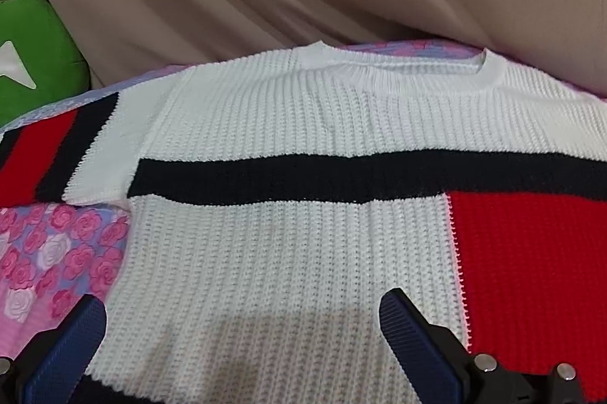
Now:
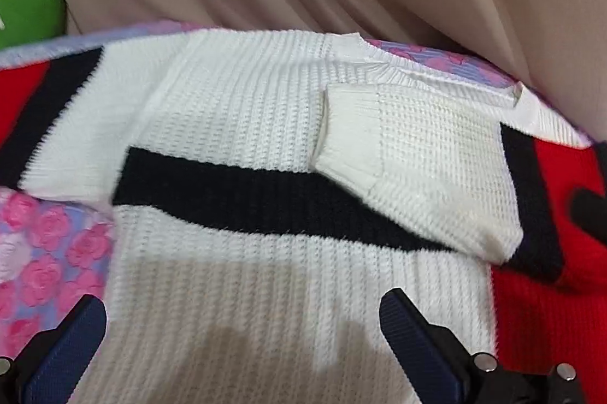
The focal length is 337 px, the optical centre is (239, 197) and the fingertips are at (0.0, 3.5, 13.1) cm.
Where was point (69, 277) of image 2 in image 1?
[99, 254]
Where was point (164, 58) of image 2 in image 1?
[163, 92]
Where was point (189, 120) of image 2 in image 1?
[183, 134]
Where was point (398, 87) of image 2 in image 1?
[358, 78]
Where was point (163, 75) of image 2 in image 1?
[163, 105]
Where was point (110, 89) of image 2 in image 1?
[124, 122]
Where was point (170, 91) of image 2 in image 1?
[167, 116]
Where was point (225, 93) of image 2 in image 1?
[210, 110]
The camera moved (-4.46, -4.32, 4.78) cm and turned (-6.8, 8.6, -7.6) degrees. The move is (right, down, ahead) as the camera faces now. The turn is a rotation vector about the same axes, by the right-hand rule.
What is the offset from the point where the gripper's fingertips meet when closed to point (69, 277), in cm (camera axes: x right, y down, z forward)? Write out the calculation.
In image 1: (99, 254)
Lens distortion: too large to triangulate
Estimated depth ≈ 16.0 cm
Right of the camera ≈ -9.1 cm
Down from the camera ≈ 4.3 cm
From the fingertips = (right, down, depth) − fingertips = (-9.1, 4.3, 16.0) − (0.0, 3.5, 13.1) = (-9.1, 0.8, 2.9) cm
Would the fingertips close on that exact spot? no
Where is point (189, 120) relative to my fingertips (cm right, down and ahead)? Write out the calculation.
In image 1: (183, 134)
Lens distortion: small
Without the rotation = (183, 134) rotated by (6.8, -8.6, 7.6) degrees = (139, 77)
Shift in x = 139 − 189 = -50 px
Pixels from centre = 139 − 239 = -100 px
Depth = (focal length × move right − pixels from centre × move ahead) / shift = (337 × (-4.46) − (-100) × 4.78) / (-50) = (-1503.02 − (-478)) / (-50) = -1025.02 / (-50) = 20.5 cm
Right of the camera ≈ -3.2 cm
Down from the camera ≈ -4.8 cm
From the fingertips = (right, down, depth) − fingertips = (-3.2, -4.8, 20.5) − (0.0, 3.5, 13.1) = (-3.2, -8.3, 7.4) cm
Would the fingertips close on that exact spot? no
